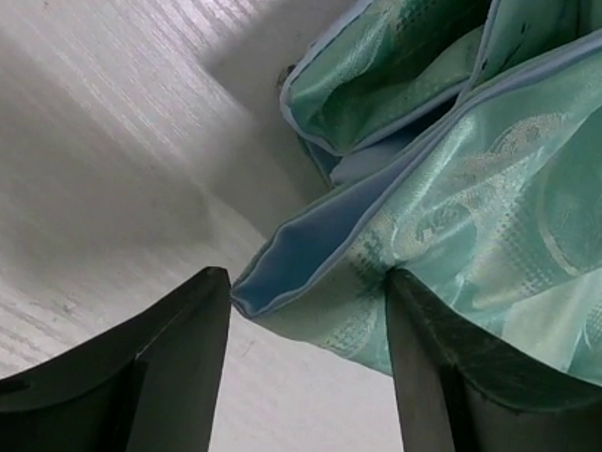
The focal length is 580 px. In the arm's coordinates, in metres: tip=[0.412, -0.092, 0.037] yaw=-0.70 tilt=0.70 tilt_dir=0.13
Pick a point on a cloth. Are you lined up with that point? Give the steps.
Cloth: at (546, 119)
Spot straight below the gripper: (303, 278)
Gap right in the picture ~ 0.054 m
Gap up in the picture ~ 0.040 m
Picture right, in the arm's axes = (cos(yaw), sin(yaw)) = (cos(-0.70), sin(-0.70)) = (0.765, -0.644)
Picture up, in the arm's axes = (-sin(yaw), cos(yaw)) = (0.644, 0.765)
Move = gap right * picture right + gap up * picture up = 0.054 * (0.765, -0.644) + 0.040 * (0.644, 0.765) = (0.067, -0.004) m
New position = tip + move = (0.412, -0.092) + (0.067, -0.004) = (0.479, -0.096) m
Length of the move = sqrt(0.067**2 + (-0.004)**2) = 0.067 m
Lined up (within 0.02 m)? 0.067 >= 0.02, so no
